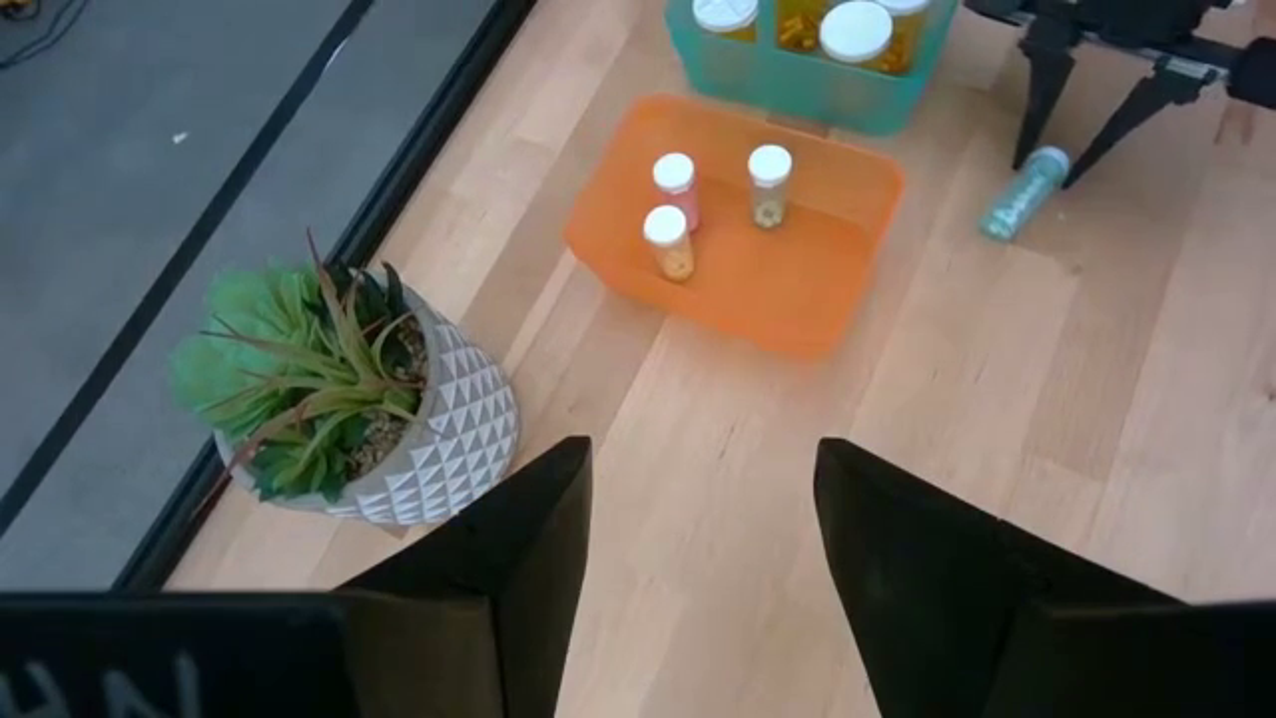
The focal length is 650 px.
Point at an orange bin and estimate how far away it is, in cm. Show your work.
Pixel: (772, 290)
Edges: (597, 170), (869, 268)
Size in pixels = sqrt((869 - 597)**2 + (268 - 170)**2) = 289 px
Physical size ~ 19.5 cm
Depth = focal length * physical size / size in pixels = 650 * 19.5 / 289 = 43.9 cm
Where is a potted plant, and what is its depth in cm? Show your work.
Pixel: (343, 389)
Edges: (255, 489), (425, 304)
Size in pixels = sqrt((425 - 255)**2 + (489 - 304)**2) = 251 px
Physical size ~ 12.3 cm
Depth = focal length * physical size / size in pixels = 650 * 12.3 / 251 = 31.9 cm
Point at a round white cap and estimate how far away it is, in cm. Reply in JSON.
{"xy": [674, 168], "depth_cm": 41.5}
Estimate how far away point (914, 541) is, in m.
0.073
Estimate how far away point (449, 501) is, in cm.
39.1
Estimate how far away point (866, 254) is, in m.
0.440
